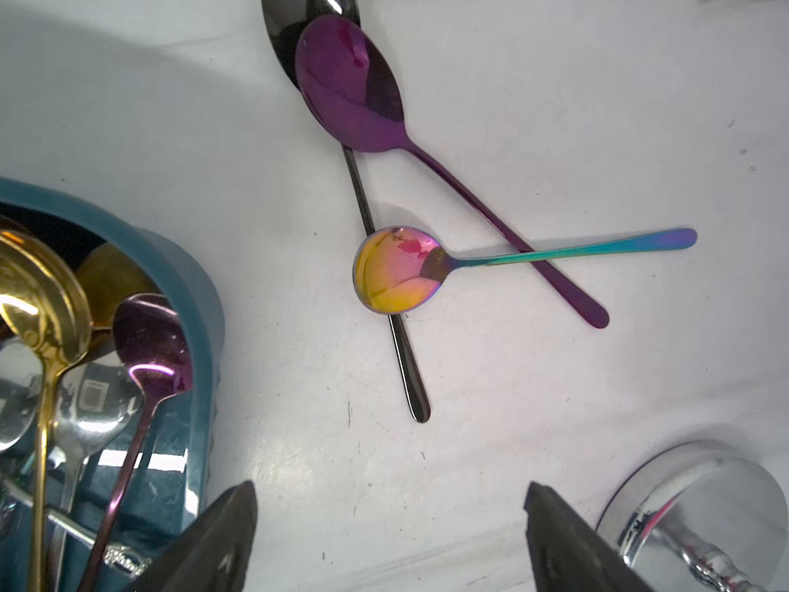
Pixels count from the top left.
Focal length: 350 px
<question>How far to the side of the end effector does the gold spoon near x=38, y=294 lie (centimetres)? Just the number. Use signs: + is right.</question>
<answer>-12.7</answer>
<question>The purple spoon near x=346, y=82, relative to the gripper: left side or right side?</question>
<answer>left</answer>
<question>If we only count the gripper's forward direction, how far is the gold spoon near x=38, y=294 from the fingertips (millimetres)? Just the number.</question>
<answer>49</answer>
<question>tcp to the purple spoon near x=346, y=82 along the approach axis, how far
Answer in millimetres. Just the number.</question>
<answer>101</answer>
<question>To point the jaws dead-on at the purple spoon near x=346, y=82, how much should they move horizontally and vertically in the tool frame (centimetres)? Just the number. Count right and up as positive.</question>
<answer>-1.9, 10.2</answer>
